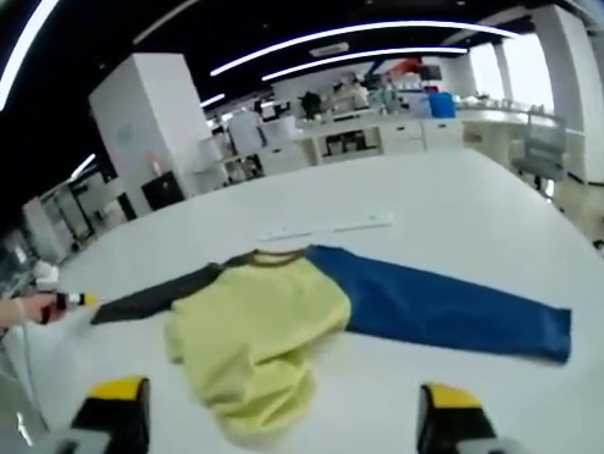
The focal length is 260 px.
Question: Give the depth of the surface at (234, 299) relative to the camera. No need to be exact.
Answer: About 15 in

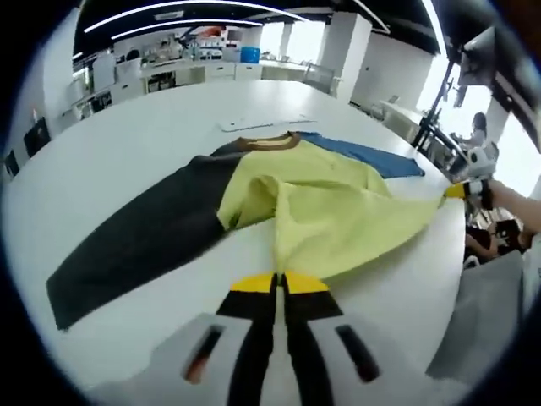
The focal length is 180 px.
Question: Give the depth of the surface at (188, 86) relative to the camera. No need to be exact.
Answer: About 26 in

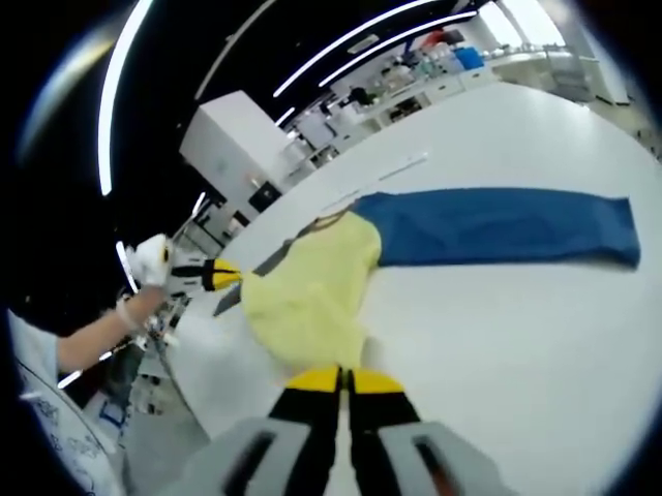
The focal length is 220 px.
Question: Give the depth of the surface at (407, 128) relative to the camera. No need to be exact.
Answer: About 24 in

